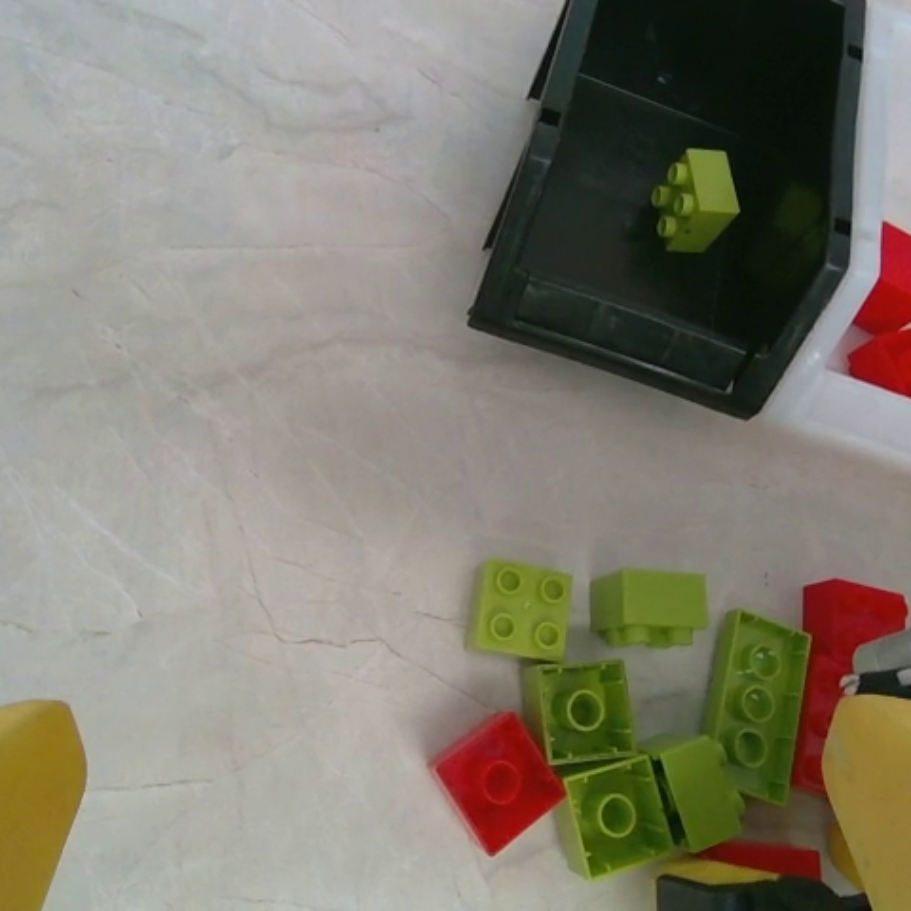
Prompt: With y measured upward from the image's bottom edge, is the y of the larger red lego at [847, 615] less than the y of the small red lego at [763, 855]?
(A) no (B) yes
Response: A

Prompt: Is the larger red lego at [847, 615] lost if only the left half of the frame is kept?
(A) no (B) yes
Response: B

